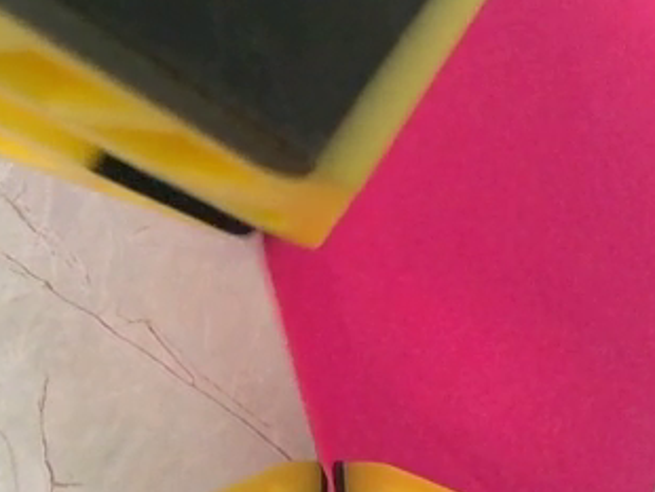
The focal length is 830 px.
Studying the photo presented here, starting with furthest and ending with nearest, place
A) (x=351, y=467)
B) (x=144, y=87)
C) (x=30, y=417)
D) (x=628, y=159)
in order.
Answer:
(x=628, y=159) → (x=30, y=417) → (x=351, y=467) → (x=144, y=87)

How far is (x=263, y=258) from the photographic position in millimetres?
140

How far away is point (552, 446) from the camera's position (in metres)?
0.131

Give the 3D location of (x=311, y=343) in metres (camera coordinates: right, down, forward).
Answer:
(-0.003, 0.016, 0.136)

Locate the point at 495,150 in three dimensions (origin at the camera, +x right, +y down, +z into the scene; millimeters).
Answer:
(31, -17, 151)

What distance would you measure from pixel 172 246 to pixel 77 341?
2.2 cm

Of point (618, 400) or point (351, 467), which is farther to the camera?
point (618, 400)

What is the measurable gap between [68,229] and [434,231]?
0.203ft

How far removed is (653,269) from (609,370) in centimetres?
2.1

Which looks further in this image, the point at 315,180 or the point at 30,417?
the point at 30,417

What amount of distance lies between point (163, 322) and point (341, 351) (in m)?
0.029

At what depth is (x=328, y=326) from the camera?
5.40 inches

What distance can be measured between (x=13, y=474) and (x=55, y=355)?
18 mm

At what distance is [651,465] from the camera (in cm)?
13.4

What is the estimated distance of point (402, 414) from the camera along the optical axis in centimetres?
13.1

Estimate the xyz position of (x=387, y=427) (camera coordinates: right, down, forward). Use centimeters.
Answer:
(0.9, 2.8, 13.0)

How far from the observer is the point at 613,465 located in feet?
0.435

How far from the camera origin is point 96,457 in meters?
0.125

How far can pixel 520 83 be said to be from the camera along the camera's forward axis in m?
0.157

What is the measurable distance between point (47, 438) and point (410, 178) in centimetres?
7.3

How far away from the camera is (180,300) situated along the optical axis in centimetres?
13.6

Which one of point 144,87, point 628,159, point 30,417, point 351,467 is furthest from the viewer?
point 628,159

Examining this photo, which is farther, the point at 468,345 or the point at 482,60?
the point at 482,60
